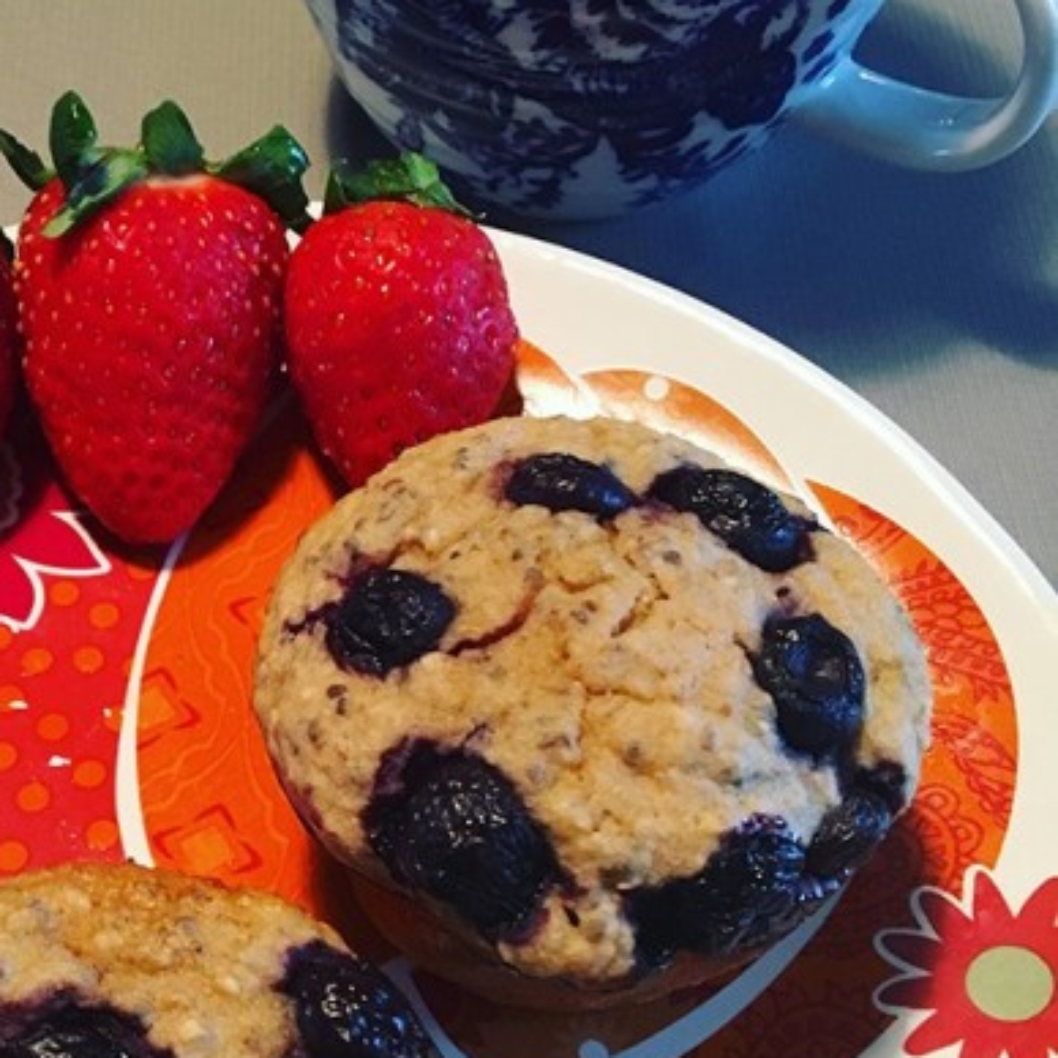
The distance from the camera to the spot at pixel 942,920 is 10.8 inches.
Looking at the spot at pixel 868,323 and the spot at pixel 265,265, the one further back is the spot at pixel 868,323.
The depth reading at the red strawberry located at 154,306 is 11.2 inches.
